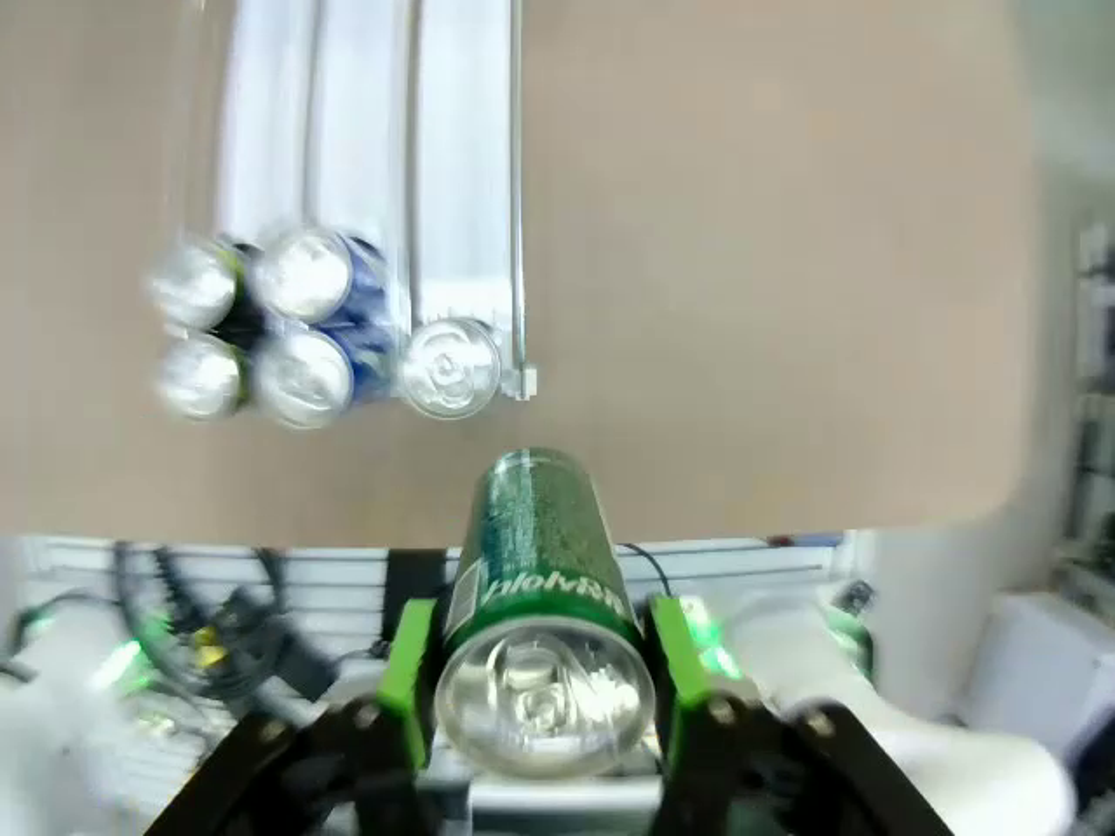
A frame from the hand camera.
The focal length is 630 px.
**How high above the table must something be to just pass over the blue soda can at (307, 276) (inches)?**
5.6 in

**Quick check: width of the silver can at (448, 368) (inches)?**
2.0 in

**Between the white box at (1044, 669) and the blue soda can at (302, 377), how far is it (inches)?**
79.5 in

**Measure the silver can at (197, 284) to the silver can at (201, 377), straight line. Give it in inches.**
2.1 in

